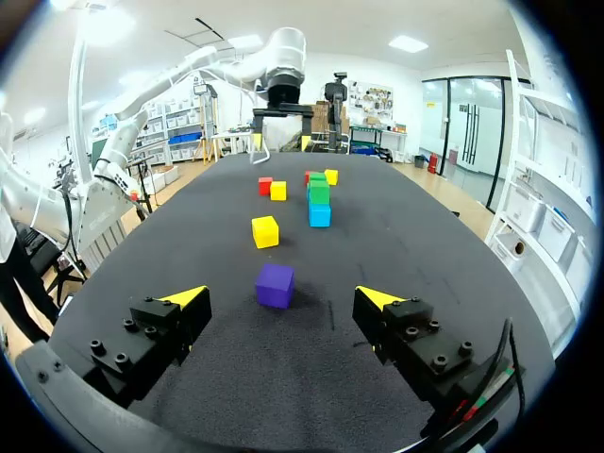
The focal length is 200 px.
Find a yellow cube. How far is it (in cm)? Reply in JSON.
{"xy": [265, 228], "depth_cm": 25.4}
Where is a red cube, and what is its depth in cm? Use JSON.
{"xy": [262, 181], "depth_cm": 41.6}
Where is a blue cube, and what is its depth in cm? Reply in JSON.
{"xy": [319, 212], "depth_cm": 29.9}
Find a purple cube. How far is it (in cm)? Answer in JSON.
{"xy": [276, 278], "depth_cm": 17.5}
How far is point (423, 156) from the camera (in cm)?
393.8
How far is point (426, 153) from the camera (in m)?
3.991
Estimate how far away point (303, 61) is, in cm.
38.3
